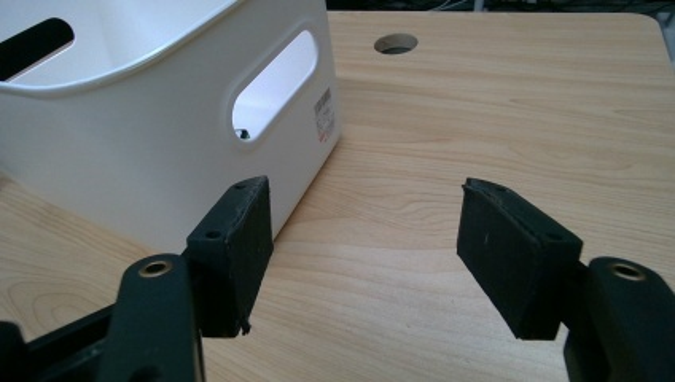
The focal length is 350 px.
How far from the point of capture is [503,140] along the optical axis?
10.73 inches

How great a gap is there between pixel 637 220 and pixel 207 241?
0.26 meters

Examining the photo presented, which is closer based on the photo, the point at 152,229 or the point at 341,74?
the point at 152,229

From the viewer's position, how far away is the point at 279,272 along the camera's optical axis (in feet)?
0.74

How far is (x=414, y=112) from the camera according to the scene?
31.2 centimetres

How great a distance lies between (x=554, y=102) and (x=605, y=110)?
0.120 feet

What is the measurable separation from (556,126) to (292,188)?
215 mm

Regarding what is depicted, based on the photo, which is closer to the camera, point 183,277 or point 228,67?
point 183,277

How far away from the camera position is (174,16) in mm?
308

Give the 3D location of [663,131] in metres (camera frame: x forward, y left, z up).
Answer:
(0.254, -0.241, 0.044)

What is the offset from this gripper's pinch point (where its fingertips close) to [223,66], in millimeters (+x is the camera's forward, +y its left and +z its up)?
(35, 57, 60)

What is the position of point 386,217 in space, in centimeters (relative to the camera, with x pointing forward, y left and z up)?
(24.3, -3.4, -1.9)

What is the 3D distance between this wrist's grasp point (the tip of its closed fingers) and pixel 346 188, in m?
0.15

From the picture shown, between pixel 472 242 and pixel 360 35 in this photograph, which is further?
pixel 360 35

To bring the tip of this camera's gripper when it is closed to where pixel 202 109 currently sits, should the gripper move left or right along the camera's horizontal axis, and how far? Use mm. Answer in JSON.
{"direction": "left", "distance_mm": 65}

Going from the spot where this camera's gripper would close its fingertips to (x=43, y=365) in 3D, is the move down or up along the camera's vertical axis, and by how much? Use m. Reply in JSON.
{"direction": "down", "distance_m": 0.023}

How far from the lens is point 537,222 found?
0.07 m

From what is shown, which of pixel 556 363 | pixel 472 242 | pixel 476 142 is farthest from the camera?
pixel 476 142

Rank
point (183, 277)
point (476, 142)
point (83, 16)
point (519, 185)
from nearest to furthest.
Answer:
point (183, 277), point (519, 185), point (476, 142), point (83, 16)

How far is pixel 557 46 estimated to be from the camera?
0.34 meters

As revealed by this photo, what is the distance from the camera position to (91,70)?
328mm

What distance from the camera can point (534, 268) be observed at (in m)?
0.07

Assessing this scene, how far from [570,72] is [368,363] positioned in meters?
0.31

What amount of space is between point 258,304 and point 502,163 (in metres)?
0.20

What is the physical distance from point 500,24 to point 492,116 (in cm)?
16.9

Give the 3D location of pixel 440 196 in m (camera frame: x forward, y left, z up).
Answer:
(0.247, -0.074, -0.004)

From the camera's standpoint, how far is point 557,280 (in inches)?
2.72
